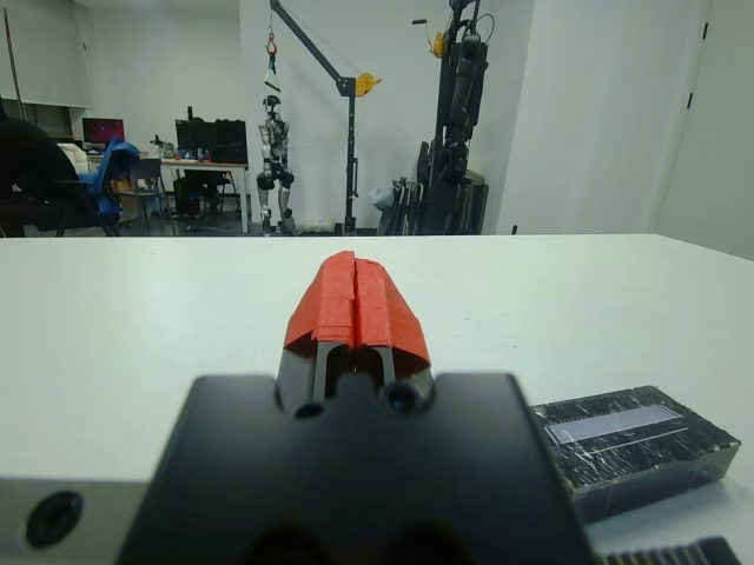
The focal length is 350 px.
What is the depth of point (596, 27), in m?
2.12
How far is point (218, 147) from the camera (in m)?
3.00
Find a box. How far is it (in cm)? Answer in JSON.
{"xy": [632, 447], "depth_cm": 17.2}
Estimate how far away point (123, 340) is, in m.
0.30
